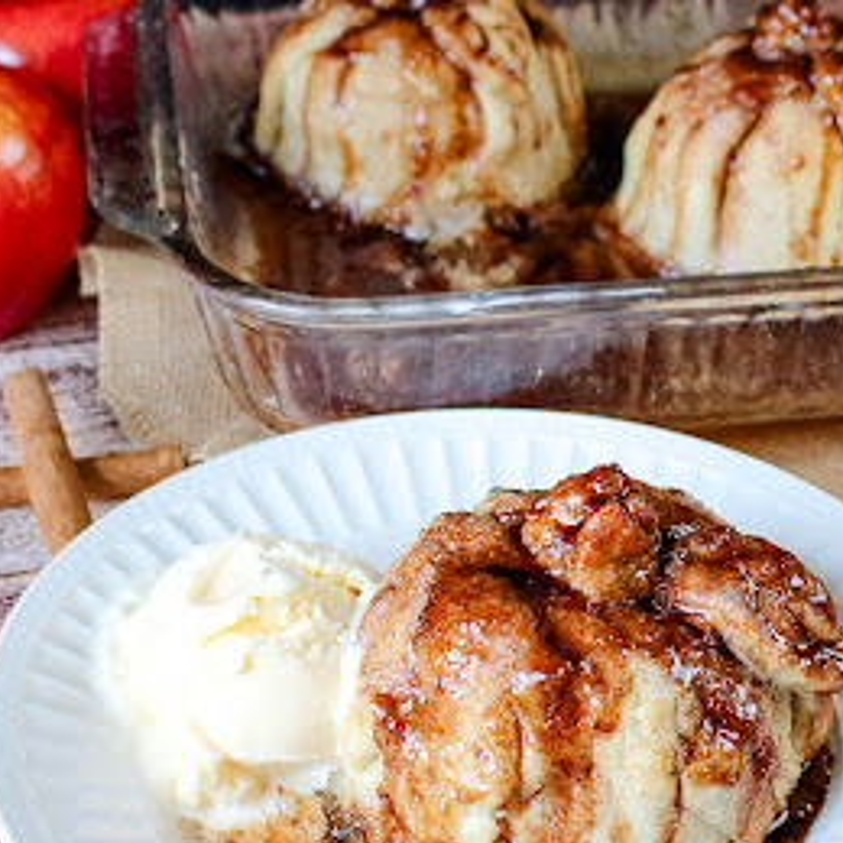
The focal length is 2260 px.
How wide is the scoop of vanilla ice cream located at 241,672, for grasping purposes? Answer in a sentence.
The span of the scoop of vanilla ice cream located at 241,672 from edge to edge is 5.9 centimeters.
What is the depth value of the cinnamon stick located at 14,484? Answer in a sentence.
Along the camera's viewing axis, the cinnamon stick located at 14,484 is 54.7 centimeters out.
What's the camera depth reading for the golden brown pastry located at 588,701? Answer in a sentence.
The depth of the golden brown pastry located at 588,701 is 41.0 centimeters.
